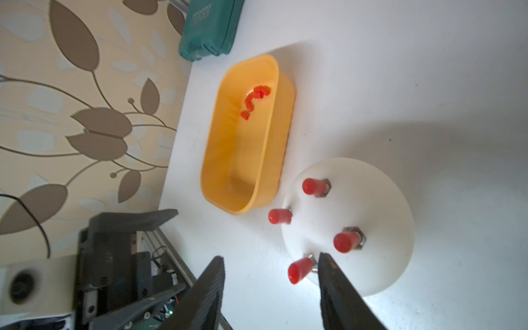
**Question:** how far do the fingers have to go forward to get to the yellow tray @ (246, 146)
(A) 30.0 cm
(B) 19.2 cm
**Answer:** A

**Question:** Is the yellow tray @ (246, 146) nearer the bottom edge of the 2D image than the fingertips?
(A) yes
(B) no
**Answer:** B

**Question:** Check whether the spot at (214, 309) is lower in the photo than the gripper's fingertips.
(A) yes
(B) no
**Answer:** A

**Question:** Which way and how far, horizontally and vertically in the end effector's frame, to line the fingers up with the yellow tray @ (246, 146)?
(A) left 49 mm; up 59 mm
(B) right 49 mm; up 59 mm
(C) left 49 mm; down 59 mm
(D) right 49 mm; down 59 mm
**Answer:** C

